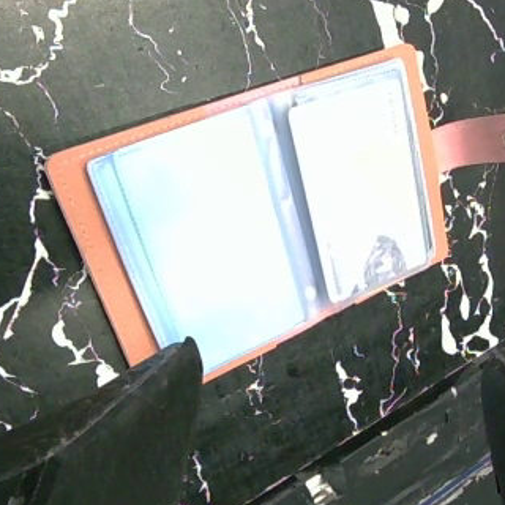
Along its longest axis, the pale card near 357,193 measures 9 cm.
